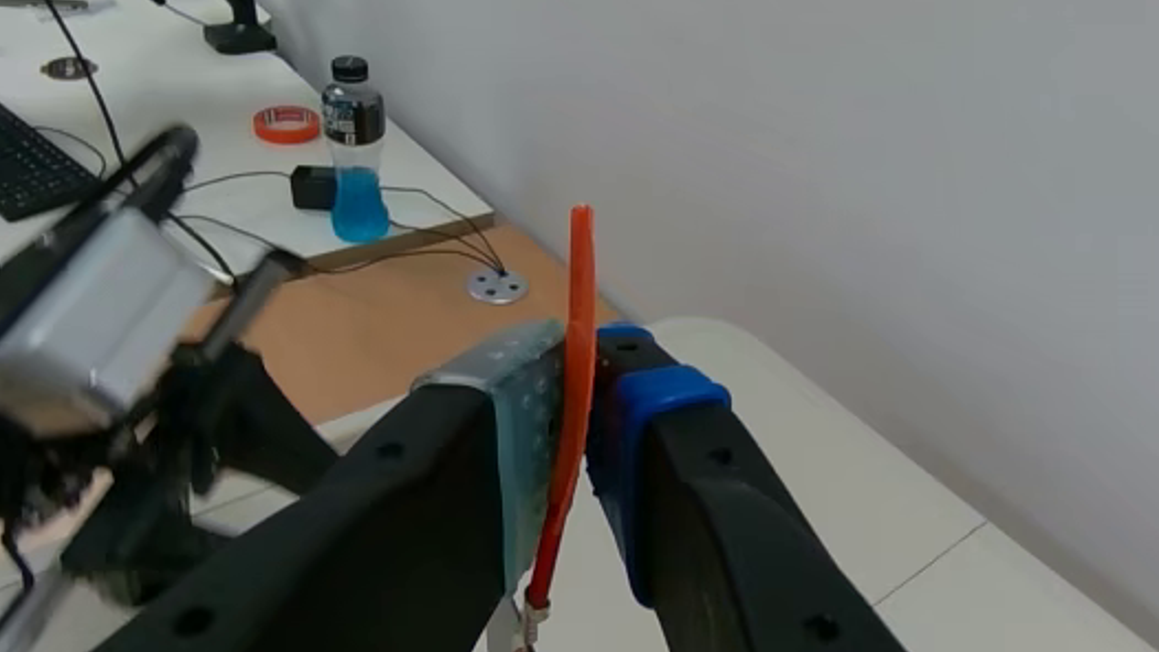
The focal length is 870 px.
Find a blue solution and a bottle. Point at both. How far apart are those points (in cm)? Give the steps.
Blue solution: at (360, 214), depth ≈ 106.0 cm
Bottle: at (355, 122), depth ≈ 97.3 cm
Offset in the image plane ≈ 9.6 cm
Depth offset = 106.0 − 97.3 = 8.7 cm
Total distance = √(offset in the image plane² + depth offset²) = √(9.6² + 8.7²) = 13.0 cm
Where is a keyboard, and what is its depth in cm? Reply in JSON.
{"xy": [3, 159], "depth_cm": 106.3}
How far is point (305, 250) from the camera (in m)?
1.035
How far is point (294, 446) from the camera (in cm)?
26.3
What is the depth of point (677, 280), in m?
0.952
